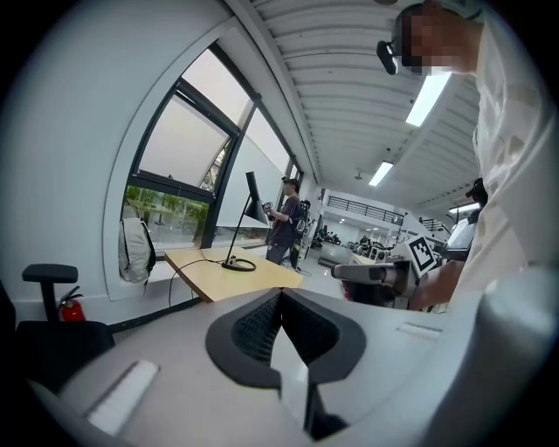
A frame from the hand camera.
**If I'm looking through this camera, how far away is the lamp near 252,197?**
2.2 ft

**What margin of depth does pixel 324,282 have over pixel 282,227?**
3.1 ft

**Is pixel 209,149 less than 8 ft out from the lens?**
yes

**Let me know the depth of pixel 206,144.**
4.0 ft

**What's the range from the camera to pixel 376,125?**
4.9 ft

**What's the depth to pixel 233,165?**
4.8 ft

